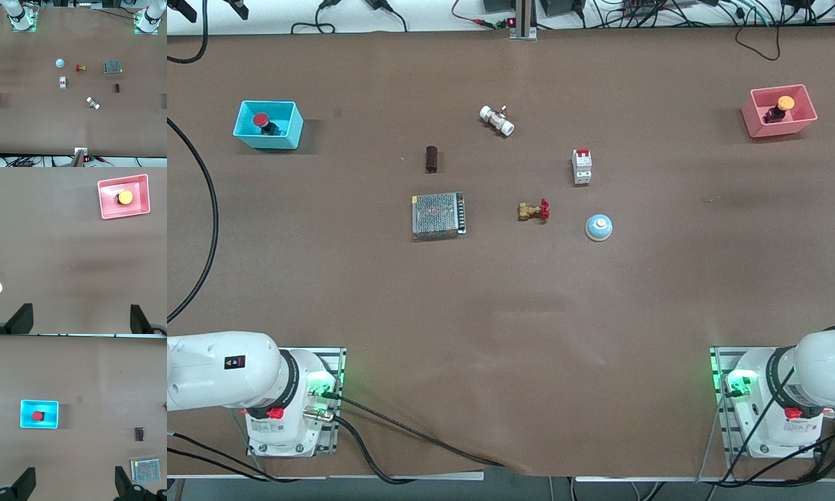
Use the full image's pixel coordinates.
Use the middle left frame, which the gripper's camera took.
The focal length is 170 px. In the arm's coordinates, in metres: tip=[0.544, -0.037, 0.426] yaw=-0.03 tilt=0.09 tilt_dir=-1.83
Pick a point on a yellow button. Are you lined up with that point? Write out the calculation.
Yellow button: pixel (126, 196)
Where the gripper would land: (92, 240)
Gap right in the image ≈ 0.099 m
Gap up in the image ≈ 0.140 m
Image right, in the arm's axes = (cos(yaw), sin(yaw)) = (cos(-0.03), sin(-0.03)) = (1.000, -0.030)
Image up, in the arm's axes = (-sin(yaw), cos(yaw)) = (0.030, 1.000)
Move = gap right * image right + gap up * image up = 0.099 * (1.000, -0.030) + 0.140 * (0.030, 1.000) = (0.103, 0.137) m
Goal = tip + move = (0.544, -0.037) + (0.103, 0.137) = (0.647, 0.100) m
Distance to move = sqrt(0.103^2 + 0.137^2) = 0.171 m
Lined up (within 0.02 m)? 0.171 >= 0.02, so no
